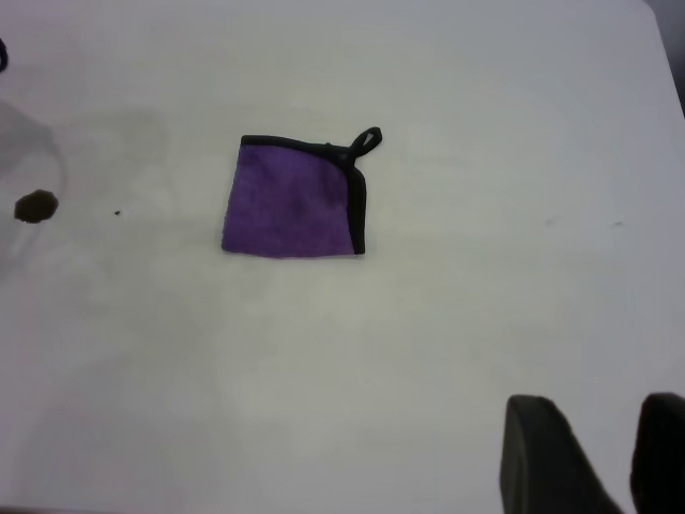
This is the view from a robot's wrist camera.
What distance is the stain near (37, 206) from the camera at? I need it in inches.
About 22 in.
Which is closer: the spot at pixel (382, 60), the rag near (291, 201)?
The rag near (291, 201), I think.
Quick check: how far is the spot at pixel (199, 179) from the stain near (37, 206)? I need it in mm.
roughly 137 mm
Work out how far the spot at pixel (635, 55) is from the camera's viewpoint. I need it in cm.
Roughly 67 cm.
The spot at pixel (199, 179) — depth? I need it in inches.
It's roughly 23 in from the lens.
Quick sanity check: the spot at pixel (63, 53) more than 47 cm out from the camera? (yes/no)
Yes.
